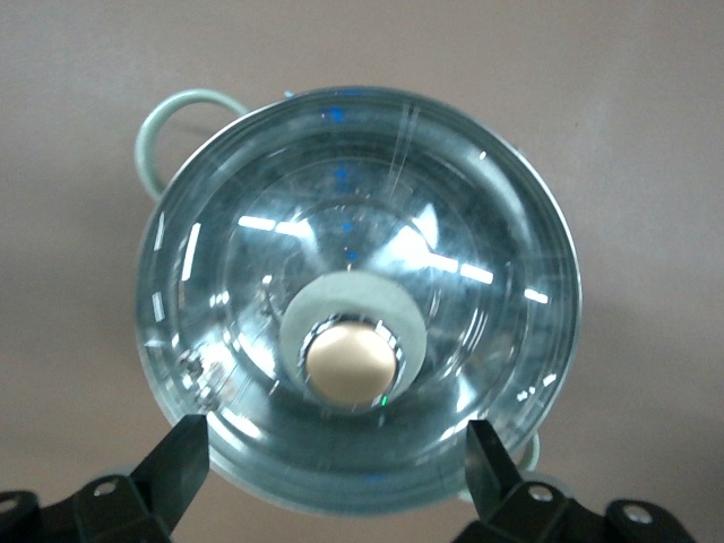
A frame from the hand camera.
Q1. Give the pixel coordinates of the knob.
A1. (352, 360)

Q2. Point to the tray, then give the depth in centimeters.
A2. I can't find the tray in this picture.

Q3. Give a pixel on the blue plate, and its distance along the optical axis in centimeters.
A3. I can't find the blue plate in this picture.

